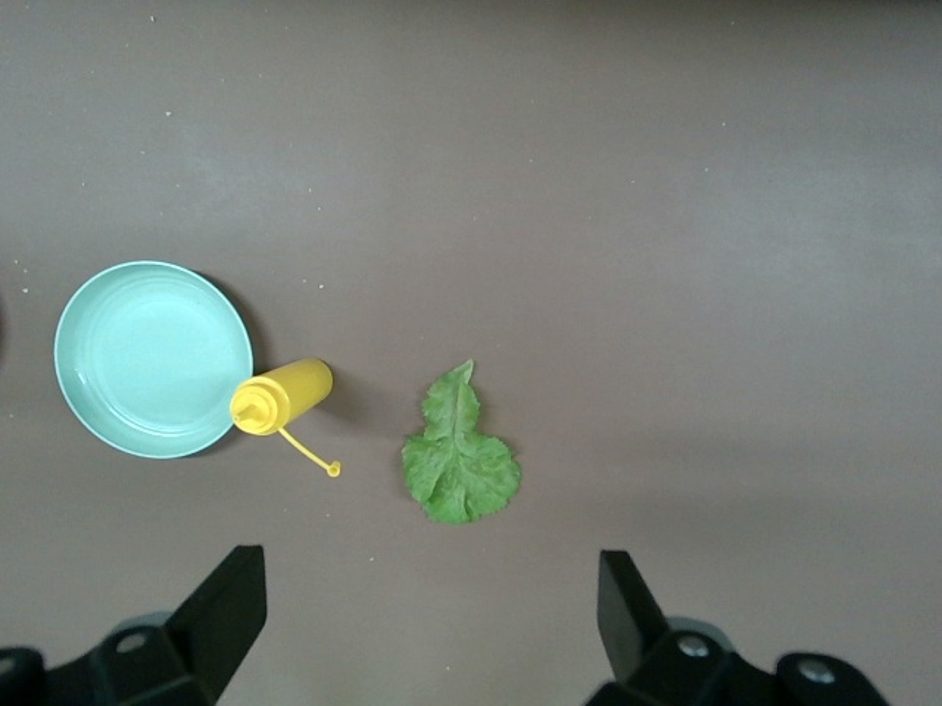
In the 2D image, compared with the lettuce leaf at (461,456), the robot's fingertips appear lower.
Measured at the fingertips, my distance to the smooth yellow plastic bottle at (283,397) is 31.8 centimetres.
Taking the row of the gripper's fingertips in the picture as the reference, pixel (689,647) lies below it.
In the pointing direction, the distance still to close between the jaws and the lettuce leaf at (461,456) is 41.3 centimetres.
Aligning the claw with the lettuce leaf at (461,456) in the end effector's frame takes 0.1 centimetres to the right and 9.2 centimetres down.
